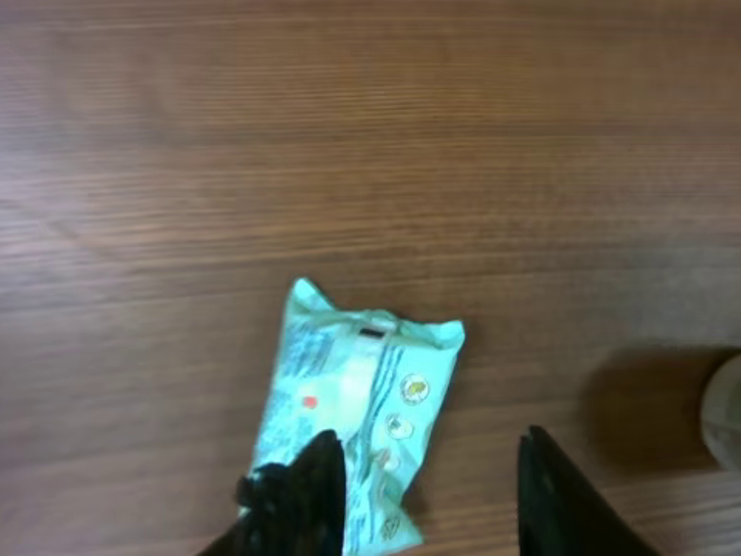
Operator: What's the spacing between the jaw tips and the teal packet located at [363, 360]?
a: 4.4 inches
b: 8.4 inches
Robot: a: 4.4 inches
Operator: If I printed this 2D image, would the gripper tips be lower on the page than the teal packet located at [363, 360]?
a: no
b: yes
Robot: b: yes
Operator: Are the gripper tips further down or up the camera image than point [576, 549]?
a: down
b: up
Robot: b: up
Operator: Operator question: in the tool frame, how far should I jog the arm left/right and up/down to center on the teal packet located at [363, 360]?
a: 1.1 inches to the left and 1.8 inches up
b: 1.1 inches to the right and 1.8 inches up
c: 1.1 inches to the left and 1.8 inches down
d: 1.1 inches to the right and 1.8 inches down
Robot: c: 1.1 inches to the left and 1.8 inches down
